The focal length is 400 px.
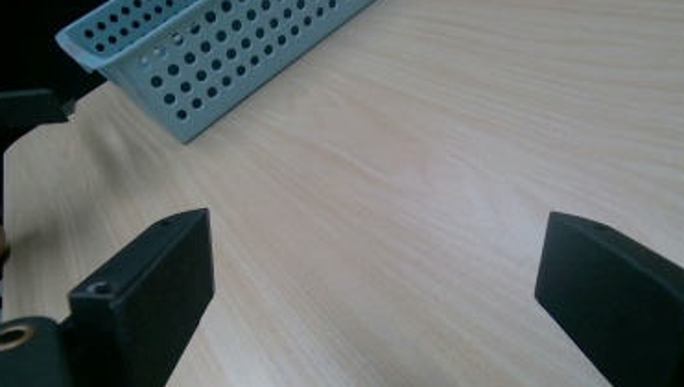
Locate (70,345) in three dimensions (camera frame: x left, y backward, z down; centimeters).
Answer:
(4.1, -5.9, 2.3)

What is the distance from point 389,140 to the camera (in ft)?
0.795

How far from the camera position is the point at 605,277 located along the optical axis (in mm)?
75

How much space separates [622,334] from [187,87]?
314 mm

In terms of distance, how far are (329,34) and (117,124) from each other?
0.239 metres

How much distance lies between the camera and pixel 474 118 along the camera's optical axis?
23.0 centimetres

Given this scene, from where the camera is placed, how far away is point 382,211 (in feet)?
0.678

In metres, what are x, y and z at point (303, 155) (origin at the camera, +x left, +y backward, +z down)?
(0.025, -0.262, -0.025)

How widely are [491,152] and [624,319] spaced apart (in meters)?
0.146

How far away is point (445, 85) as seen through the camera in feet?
0.855

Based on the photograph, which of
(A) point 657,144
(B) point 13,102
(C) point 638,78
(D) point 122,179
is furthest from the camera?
(D) point 122,179

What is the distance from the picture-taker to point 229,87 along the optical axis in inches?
12.92

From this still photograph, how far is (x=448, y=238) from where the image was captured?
18.1cm

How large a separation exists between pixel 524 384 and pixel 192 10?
29.6 centimetres

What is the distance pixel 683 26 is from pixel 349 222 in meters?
0.211

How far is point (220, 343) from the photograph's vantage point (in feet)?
0.607

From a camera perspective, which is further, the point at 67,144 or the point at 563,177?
the point at 67,144

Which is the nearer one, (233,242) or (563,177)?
(563,177)

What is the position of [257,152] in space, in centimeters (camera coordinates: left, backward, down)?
(6.0, -28.5, -2.9)

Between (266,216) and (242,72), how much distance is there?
157mm

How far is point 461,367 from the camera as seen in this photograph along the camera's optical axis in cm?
14.3

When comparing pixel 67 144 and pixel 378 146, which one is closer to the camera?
pixel 378 146

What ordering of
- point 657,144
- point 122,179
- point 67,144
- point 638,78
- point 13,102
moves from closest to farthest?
point 657,144 → point 638,78 → point 13,102 → point 122,179 → point 67,144
